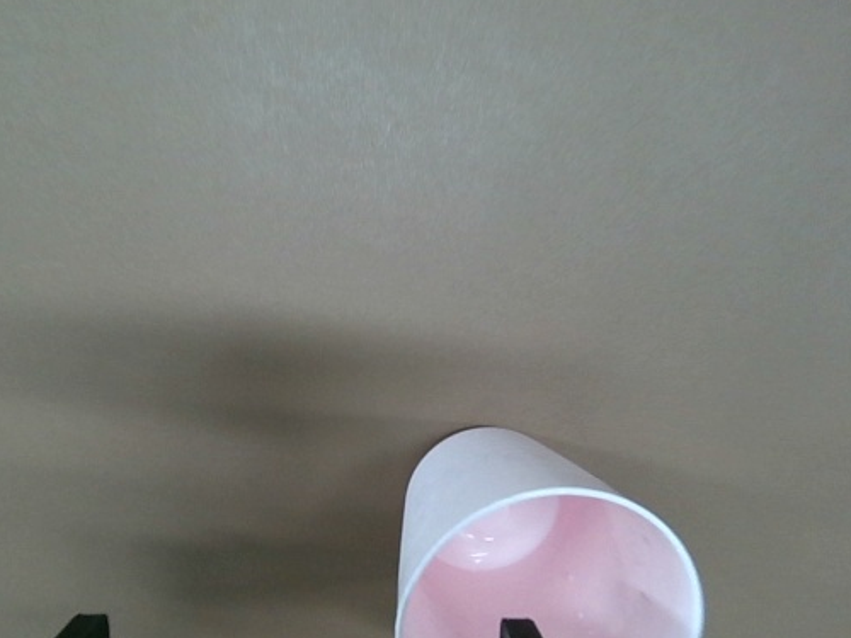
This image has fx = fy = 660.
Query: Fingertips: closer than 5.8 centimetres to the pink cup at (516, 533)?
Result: No
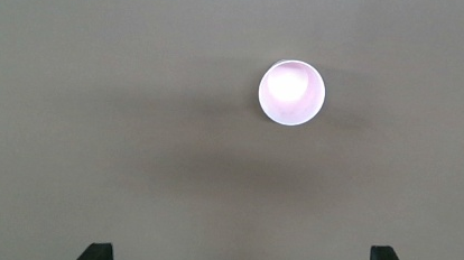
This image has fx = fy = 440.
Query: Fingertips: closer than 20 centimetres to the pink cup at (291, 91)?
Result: No
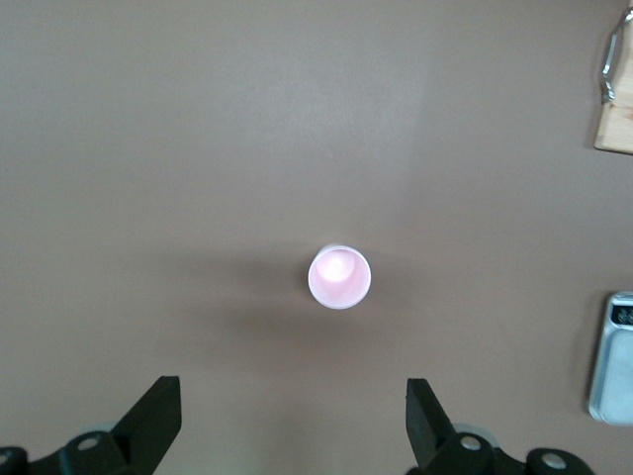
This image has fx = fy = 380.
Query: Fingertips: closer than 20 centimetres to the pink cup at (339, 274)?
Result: No
